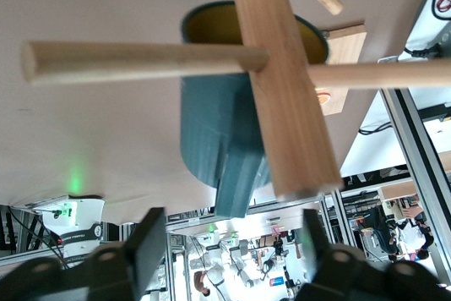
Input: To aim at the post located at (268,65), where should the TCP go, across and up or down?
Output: It needs 1.6 cm to the right and 8.3 cm up.
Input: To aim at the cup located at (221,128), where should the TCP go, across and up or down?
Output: It needs 0.4 cm to the left and 5.5 cm up.
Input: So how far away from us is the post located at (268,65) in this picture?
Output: Maybe 12.5 cm.
